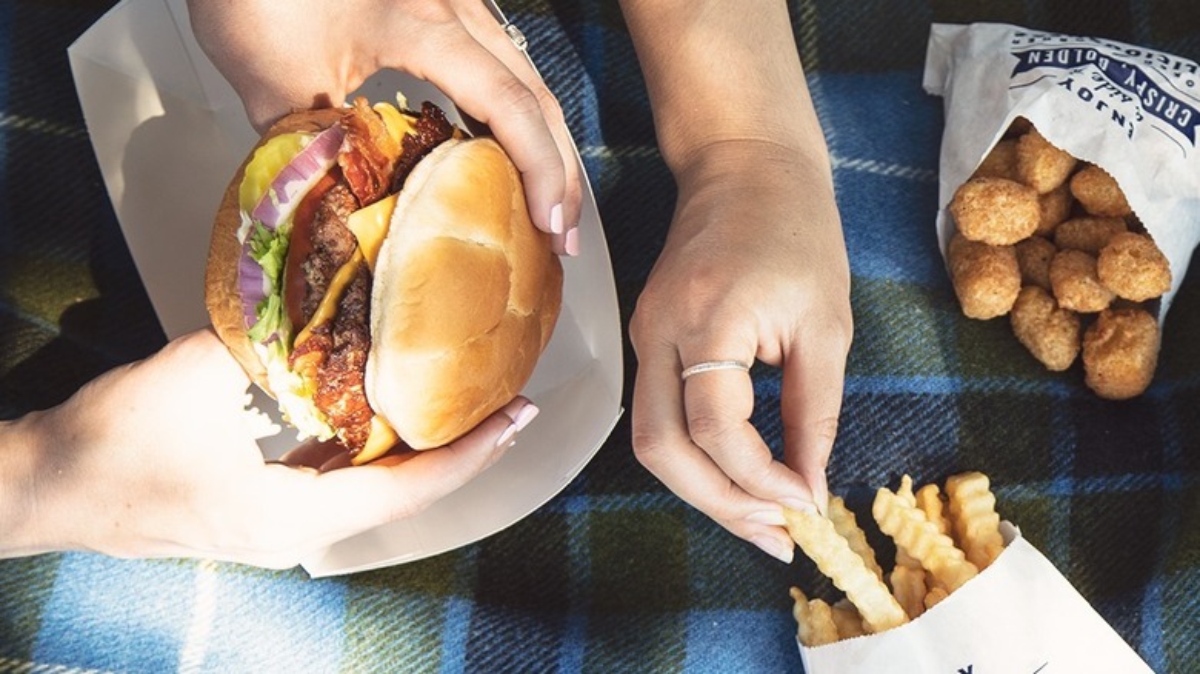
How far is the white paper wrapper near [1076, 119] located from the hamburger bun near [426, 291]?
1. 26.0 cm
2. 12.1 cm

1

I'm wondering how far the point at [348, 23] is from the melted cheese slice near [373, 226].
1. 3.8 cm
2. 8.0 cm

2

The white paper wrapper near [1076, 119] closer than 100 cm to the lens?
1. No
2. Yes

2

